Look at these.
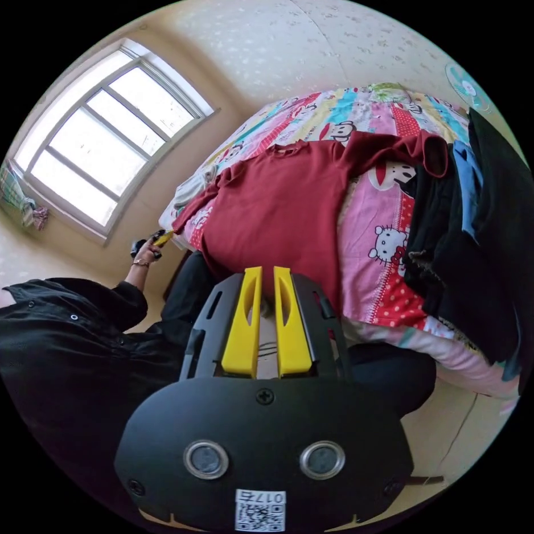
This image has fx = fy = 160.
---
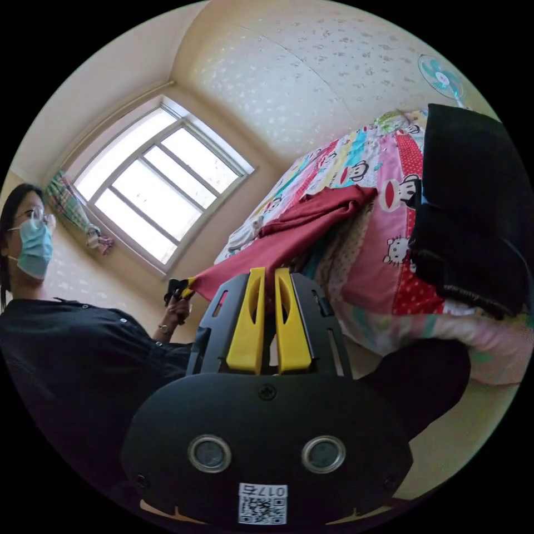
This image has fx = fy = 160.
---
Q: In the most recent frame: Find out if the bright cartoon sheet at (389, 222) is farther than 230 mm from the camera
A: yes
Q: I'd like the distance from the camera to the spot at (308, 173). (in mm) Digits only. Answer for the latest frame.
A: 1117
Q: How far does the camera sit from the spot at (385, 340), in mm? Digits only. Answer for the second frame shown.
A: 273
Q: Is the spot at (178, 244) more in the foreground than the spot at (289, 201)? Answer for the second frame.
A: no
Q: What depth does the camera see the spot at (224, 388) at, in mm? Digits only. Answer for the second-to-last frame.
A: 44
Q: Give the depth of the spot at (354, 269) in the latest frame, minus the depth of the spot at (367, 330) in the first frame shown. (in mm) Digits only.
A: 93
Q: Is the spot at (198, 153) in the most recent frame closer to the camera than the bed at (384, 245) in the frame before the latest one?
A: no
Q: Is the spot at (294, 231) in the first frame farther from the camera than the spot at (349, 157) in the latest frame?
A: no
